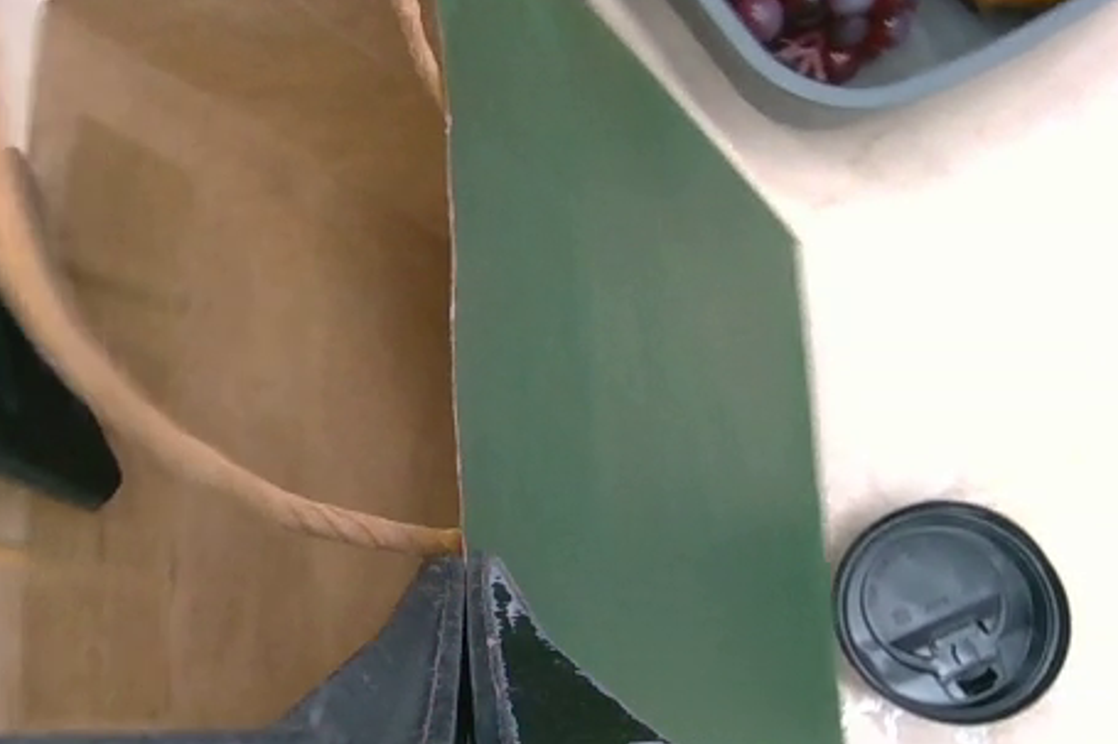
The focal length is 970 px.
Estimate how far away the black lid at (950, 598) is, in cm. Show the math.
True span ≈ 9.2 cm
Edges: (950, 502), (950, 720)
Apparent span = 720 - 502 = 218 px
Distance = focal length * true span / apparent span = 970 * 9.2 / 218 = 40.9 cm
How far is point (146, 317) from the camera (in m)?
0.219
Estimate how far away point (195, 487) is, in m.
0.239
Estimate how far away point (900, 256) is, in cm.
45.2
